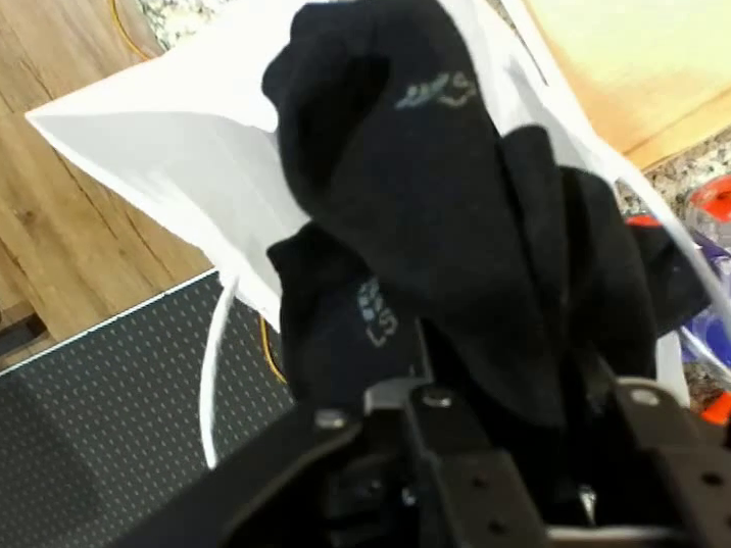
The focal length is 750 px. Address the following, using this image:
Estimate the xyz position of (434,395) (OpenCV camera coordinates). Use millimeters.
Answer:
(12, 21, 128)

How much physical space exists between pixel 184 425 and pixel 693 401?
1241 millimetres

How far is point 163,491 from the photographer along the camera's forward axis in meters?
1.606

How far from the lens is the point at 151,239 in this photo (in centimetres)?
143.2

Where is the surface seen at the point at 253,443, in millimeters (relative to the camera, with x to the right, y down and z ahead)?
(-17, 26, 113)

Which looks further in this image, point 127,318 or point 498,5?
point 127,318

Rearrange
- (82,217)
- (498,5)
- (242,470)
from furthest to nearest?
(82,217) > (498,5) > (242,470)

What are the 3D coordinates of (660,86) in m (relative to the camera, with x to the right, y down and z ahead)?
(0.208, -0.133, 0.534)

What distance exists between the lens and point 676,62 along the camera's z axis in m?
0.529

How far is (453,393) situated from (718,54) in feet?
1.608

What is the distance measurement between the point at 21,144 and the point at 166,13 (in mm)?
993

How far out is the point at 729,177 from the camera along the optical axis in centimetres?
53.2

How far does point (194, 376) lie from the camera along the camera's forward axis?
4.982 ft

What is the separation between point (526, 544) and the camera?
8.4cm

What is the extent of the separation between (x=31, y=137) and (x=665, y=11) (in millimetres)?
1180

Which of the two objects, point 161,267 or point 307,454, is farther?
point 161,267

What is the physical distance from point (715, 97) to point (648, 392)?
1.557ft

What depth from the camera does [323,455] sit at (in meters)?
0.110

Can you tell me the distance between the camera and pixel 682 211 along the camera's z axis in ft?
1.842

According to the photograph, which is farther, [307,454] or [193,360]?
[193,360]

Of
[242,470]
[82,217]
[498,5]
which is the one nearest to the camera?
[242,470]

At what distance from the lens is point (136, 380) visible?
152.6cm

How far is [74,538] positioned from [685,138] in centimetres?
158.6
